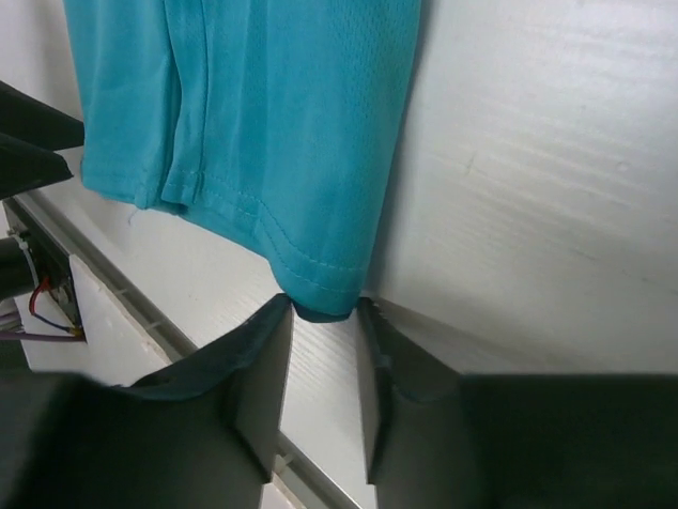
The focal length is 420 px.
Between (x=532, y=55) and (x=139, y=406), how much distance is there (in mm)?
101

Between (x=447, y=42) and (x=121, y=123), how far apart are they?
6.54 inches

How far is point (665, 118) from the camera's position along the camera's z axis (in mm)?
81

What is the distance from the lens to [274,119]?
0.136 meters

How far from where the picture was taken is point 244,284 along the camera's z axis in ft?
0.670

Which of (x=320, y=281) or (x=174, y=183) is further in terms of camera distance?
(x=174, y=183)

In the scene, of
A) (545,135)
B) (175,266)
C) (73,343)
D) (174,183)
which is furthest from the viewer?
(73,343)

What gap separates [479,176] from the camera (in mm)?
110

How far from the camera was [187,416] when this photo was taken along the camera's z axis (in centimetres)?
5.1

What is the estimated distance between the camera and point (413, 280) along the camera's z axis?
134mm

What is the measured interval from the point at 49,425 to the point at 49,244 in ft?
1.523

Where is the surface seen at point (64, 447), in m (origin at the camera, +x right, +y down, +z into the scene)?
(-0.023, 0.016, 0.034)

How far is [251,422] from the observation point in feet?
0.289

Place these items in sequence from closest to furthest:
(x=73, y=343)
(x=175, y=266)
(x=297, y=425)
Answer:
(x=297, y=425), (x=175, y=266), (x=73, y=343)

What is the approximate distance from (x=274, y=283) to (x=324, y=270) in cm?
6.4

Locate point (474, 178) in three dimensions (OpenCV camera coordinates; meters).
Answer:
(0.036, -0.020, 0.111)

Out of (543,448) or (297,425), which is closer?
(543,448)

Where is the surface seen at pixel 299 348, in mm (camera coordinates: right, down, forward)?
(-18, 42, 188)

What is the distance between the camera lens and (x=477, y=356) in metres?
0.126

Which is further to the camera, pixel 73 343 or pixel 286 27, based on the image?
pixel 73 343

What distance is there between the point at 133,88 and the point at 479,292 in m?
0.176

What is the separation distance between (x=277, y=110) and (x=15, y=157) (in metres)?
0.198

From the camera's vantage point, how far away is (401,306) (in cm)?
14.1
